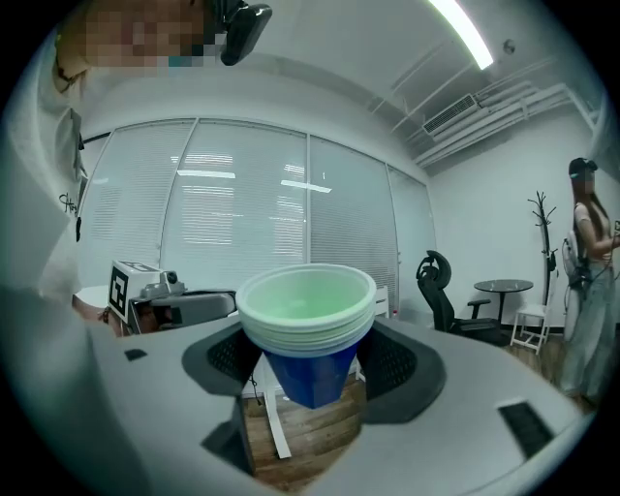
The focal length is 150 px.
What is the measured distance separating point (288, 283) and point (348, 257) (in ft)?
4.01

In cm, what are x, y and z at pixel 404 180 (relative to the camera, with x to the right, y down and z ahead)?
(142.2, -89.3, 181.5)

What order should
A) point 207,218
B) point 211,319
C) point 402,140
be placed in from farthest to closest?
point 402,140 > point 207,218 > point 211,319

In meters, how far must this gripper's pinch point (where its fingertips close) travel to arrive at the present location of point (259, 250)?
0.97

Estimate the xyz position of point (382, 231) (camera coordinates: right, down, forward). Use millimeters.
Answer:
(804, -114, 1462)

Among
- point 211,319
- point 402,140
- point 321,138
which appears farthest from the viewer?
point 402,140

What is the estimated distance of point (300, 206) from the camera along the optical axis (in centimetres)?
117.2

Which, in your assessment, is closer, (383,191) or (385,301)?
(385,301)

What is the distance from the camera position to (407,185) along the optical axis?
71.77 inches

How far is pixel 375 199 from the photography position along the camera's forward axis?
1.49m

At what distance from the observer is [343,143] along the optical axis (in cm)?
142.0

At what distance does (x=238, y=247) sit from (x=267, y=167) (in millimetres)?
696

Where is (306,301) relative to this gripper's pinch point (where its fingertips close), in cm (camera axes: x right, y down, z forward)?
(0.6, -1.0, -0.7)

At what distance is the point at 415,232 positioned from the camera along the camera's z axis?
1.72m

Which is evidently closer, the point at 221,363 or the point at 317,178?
the point at 221,363

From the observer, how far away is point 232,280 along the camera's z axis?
0.92 metres

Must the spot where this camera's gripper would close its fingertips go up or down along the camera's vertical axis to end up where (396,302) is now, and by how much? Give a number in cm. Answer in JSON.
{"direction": "down", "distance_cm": 63.8}

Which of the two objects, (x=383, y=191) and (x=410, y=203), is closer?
(x=383, y=191)

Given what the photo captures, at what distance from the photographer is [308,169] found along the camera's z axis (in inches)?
48.28

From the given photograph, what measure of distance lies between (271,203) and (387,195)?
4.516ft

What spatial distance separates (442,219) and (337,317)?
2.94 m

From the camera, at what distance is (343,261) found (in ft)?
4.05

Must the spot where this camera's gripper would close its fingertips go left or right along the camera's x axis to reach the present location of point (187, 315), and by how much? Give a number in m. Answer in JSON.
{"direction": "left", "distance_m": 0.126}

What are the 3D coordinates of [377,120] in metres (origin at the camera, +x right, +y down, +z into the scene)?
(1.144, -1.978, 1.840)

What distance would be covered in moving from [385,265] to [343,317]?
158.5 centimetres

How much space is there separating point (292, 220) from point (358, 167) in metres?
1.02

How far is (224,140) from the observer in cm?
100.3
